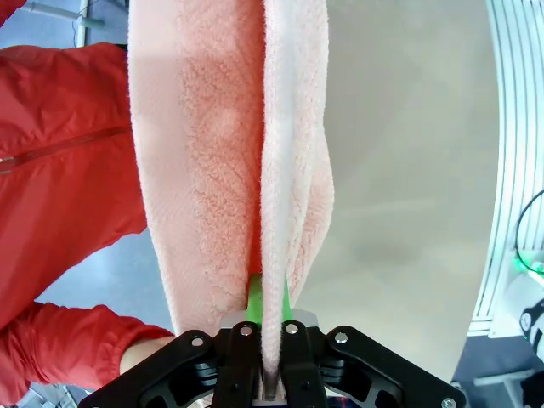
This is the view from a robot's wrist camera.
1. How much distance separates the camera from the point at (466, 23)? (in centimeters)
Close to 36.0 cm.
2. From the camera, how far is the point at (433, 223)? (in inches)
Maybe 18.1 in.
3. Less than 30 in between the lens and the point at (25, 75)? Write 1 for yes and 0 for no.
1
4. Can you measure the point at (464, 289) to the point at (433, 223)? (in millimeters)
They're about 148 mm apart.
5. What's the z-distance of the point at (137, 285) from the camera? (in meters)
Roughly 1.820 m.
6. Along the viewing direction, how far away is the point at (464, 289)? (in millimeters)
The camera is 469 mm from the point at (464, 289).
